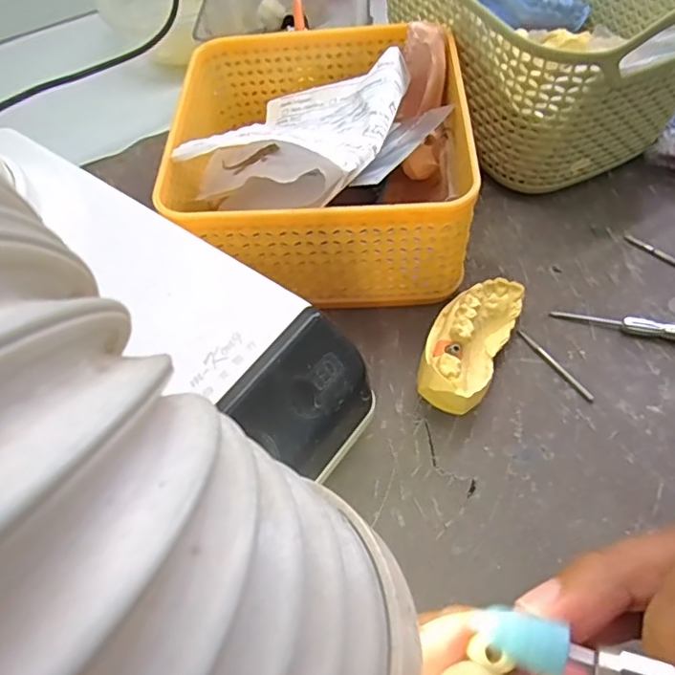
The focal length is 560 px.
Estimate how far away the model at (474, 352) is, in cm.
23.3
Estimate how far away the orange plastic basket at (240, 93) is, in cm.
27.0
